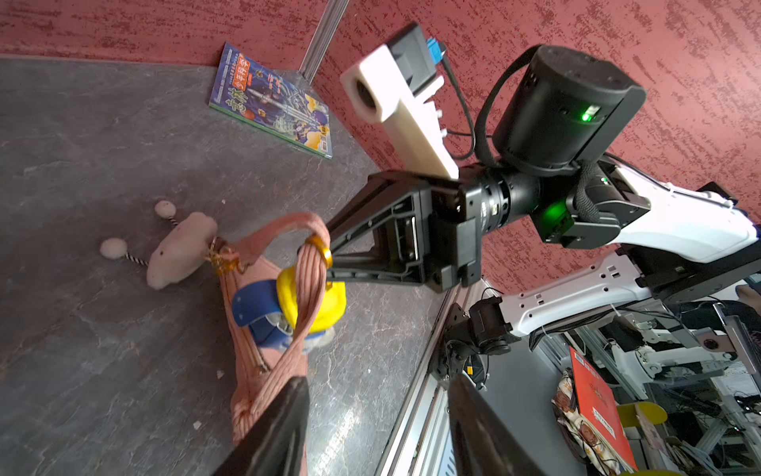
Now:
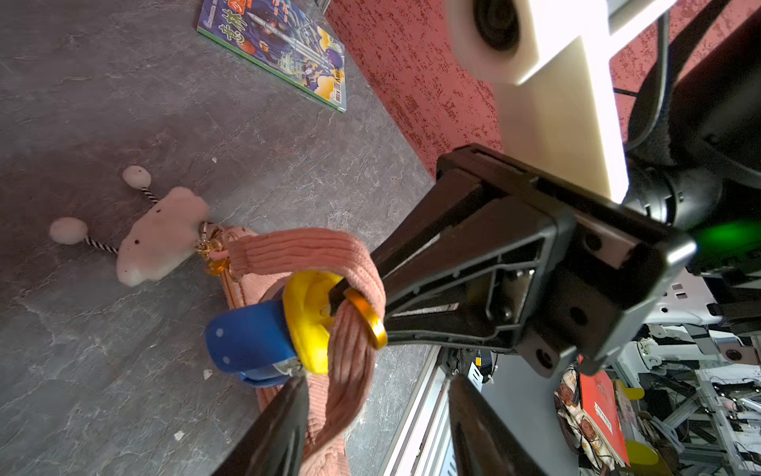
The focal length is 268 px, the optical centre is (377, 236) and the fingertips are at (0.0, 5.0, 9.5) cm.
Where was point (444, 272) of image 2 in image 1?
[362, 222]
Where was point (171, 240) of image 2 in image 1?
[187, 250]
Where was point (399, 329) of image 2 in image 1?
[344, 267]
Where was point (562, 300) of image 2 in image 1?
[438, 237]
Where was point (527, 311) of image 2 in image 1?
[421, 249]
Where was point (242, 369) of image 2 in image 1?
[249, 320]
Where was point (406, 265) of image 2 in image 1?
[343, 225]
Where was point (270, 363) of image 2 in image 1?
[265, 314]
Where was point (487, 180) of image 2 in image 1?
[388, 178]
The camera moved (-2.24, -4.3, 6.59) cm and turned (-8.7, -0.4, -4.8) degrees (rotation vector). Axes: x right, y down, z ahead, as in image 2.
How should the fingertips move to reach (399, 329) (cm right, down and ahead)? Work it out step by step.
In image 1: (344, 267)
Lens distortion: small
Without the rotation = (344, 267) rotated by (8.7, 0.4, 4.8) degrees = (345, 223)
Disparity in y = 223 - 329 = -106 px
Pixels from centre = 223 - 236 = -13 px
Depth = (focal length · move down - pixels from centre · move ahead) / disparity = (268 · (-4.3) - (-13) · 6.59) / (-106) = (-1152.4 - (-85.67)) / (-106) = -1066.73 / (-106) = 10.1 cm
Right of the camera ≈ 0.8 cm
Down from the camera ≈ 3.2 cm
From the fingertips = (right, down, depth) - fingertips = (0.8, 3.2, 10.1) - (0.0, 5.0, 9.5) = (0.8, -1.8, 0.6) cm
Between the fingers? maybe
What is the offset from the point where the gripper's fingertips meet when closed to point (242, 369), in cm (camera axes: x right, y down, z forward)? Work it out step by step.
In image 1: (249, 320)
Lens distortion: small
Without the rotation = (249, 320) rotated by (8.7, 0.4, 4.8) degrees = (251, 266)
Disparity in y = 266 - 369 = -103 px
Pixels from centre = 266 - 236 = 30 px
Depth = (focal length · move down - pixels from centre · move ahead) / disparity = (268 · (-4.3) - 30 · 6.59) / (-103) = (-1152.4 - 197.7) / (-103) = -1350.1 / (-103) = 13.1 cm
Right of the camera ≈ -6.6 cm
Down from the camera ≈ 6.1 cm
From the fingertips = (right, down, depth) - fingertips = (-6.6, 6.1, 13.1) - (0.0, 5.0, 9.5) = (-6.6, 1.1, 3.6) cm
Between the fingers? no
